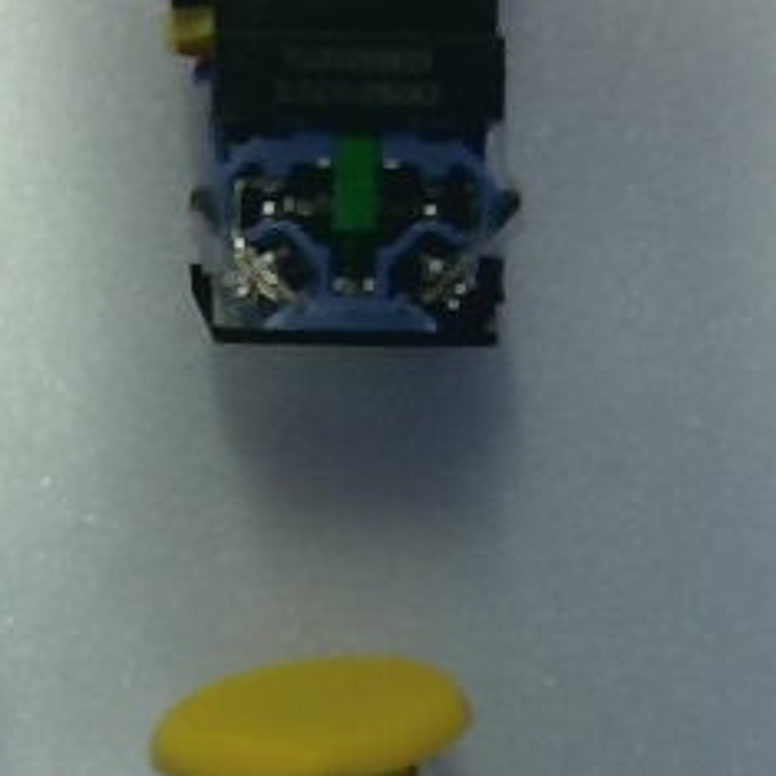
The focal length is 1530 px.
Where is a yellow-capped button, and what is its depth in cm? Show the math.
Location: (302, 728)
Endpoints: (152, 756), (465, 709)
Apparent size = √((465 − 152)² + (756 − 709)²) = 317 px
Physical size ≈ 4.1 cm
Depth = focal length × physical size ÷ apparent size = 1530 × 4.1 ÷ 317 = 19.8 cm
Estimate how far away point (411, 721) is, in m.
0.190
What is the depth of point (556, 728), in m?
0.208
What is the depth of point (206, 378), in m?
0.202
